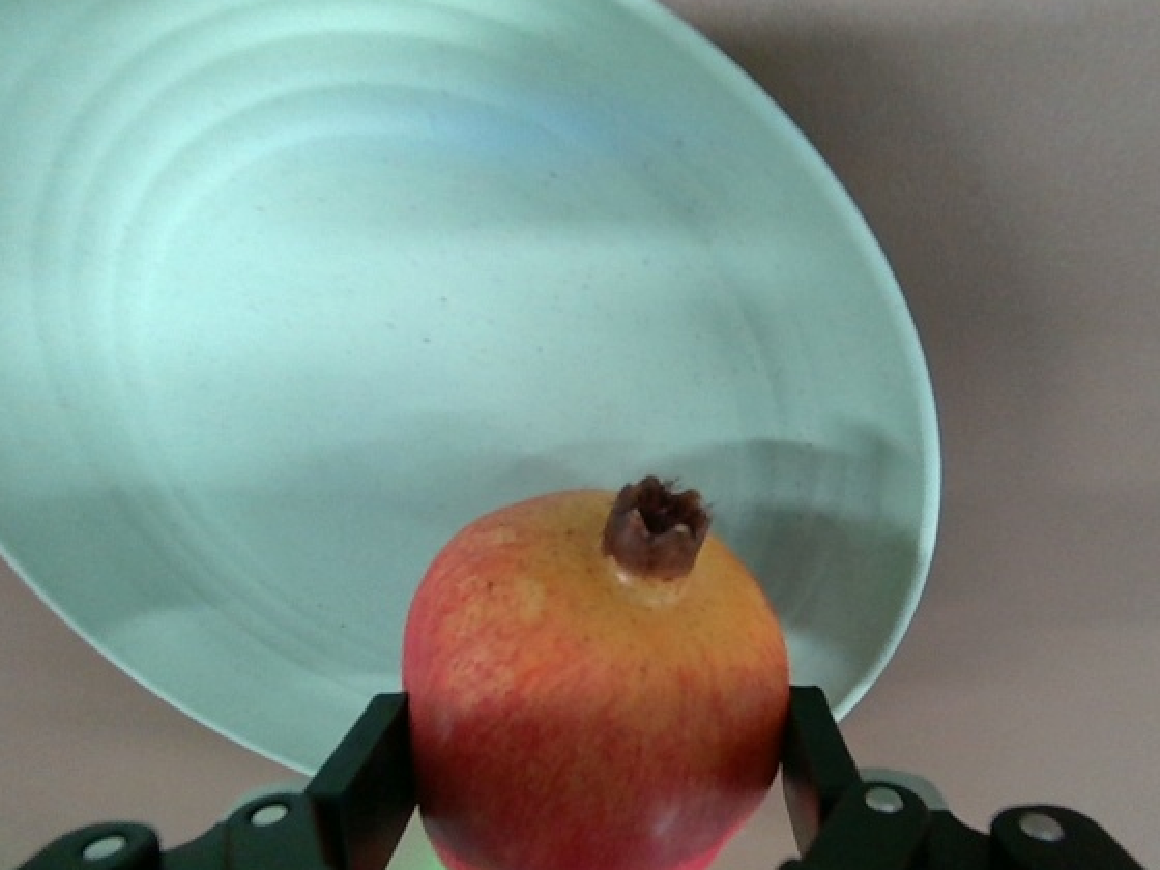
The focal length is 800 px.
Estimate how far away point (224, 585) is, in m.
0.21
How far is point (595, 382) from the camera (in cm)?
16.8
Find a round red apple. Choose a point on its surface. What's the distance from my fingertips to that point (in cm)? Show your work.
Where the fingertips would meet: at (598, 773), depth ≈ 16.4 cm
Round red apple: at (595, 705), depth ≈ 12.0 cm
Ahead = object depth − fingertip depth = 12.0 − 16.4 = -4.4 cm
Right of the fingertips ≈ 0.2 cm
Down from the fingertips ≈ -2.6 cm
Total distance = √(ahead² + right² + down²) = √((-4.4)² + 0.2² + (-2.6)²) = 5.1 cm
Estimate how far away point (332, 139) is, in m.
0.15
